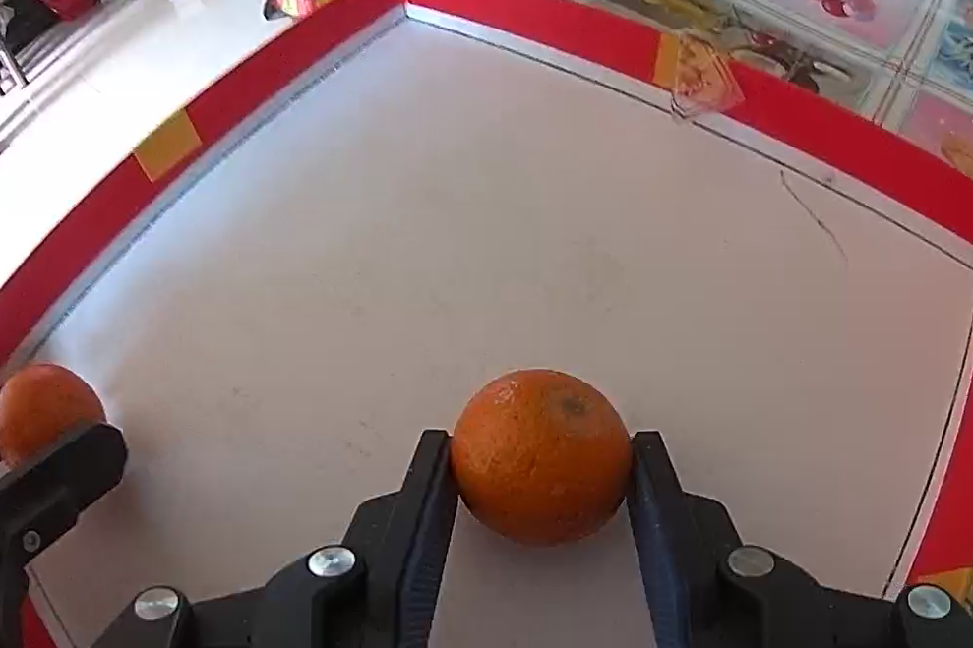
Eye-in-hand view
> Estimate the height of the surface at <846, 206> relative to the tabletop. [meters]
It's 0.000 m up.
